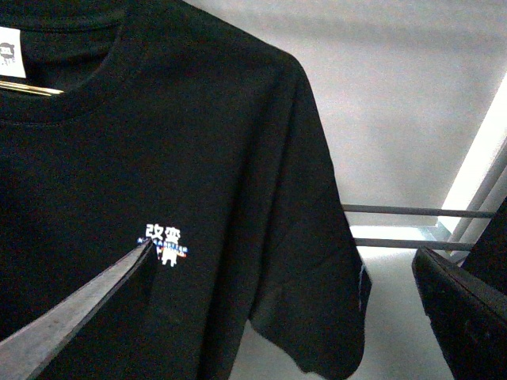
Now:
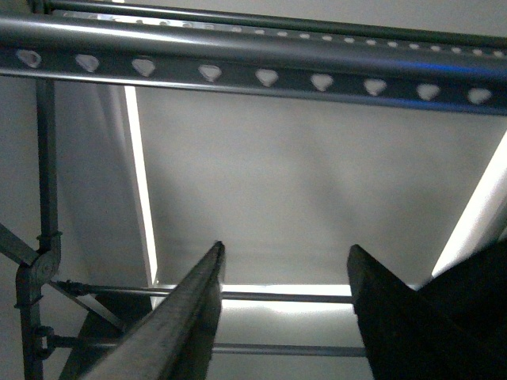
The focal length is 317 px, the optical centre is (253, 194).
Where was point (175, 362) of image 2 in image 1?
on the gripper
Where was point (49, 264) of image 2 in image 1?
hidden
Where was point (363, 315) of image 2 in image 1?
on the gripper
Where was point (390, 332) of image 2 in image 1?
on the gripper
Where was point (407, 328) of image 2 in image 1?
on the gripper
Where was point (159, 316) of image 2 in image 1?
on the gripper
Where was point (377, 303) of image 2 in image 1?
on the gripper
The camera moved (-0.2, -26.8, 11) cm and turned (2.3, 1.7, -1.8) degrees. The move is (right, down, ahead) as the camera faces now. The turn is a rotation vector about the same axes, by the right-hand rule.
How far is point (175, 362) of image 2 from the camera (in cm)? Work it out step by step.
Match in image 1: it moves with the camera, so can't triangulate
Depth ≈ 5.7 cm
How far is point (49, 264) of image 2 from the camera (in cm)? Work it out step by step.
Match in image 1: hidden, so can't triangulate
Depth ≈ 84.1 cm
